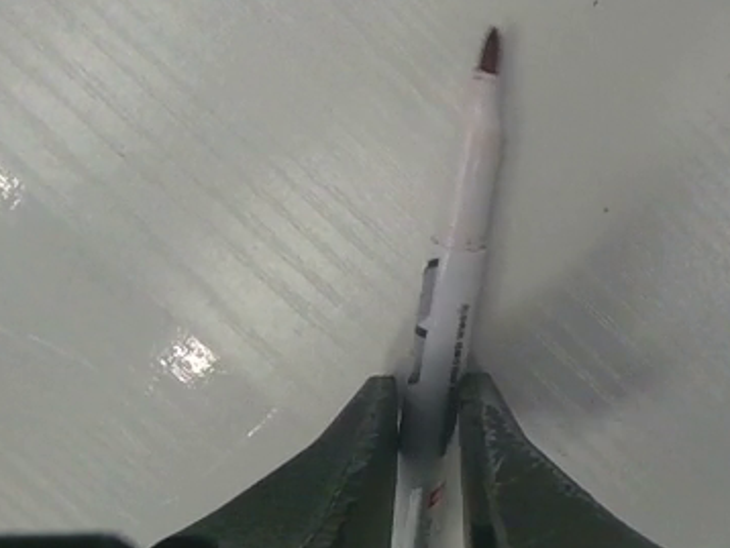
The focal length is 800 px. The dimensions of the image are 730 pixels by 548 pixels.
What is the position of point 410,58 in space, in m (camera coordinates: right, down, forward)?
(0.008, -0.035, 0.130)

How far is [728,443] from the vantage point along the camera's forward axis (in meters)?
0.14

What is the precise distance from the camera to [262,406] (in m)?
0.16

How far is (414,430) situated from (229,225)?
5.1 centimetres

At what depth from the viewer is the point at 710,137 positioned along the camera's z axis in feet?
0.41

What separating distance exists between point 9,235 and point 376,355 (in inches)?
2.82

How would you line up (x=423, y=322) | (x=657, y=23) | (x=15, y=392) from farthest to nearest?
1. (x=15, y=392)
2. (x=423, y=322)
3. (x=657, y=23)

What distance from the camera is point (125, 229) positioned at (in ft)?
0.50

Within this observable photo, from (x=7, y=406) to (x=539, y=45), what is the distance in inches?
4.98

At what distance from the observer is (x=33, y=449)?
173 mm

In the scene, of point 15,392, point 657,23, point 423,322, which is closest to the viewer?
point 657,23

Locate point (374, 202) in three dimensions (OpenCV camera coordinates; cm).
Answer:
(0.2, -1.2, 14.0)

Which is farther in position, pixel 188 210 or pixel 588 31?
pixel 188 210

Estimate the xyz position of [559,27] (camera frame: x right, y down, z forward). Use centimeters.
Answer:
(3.1, -3.9, 12.3)

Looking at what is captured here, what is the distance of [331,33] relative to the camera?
13.1 centimetres

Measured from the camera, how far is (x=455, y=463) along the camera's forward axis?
155 mm

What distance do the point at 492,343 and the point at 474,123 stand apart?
0.132 ft

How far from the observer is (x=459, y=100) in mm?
130

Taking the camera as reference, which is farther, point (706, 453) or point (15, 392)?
point (15, 392)

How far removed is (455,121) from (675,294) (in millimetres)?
49

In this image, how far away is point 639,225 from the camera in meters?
0.13

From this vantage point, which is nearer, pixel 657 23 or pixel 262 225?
pixel 657 23

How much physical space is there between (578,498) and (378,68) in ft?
0.25
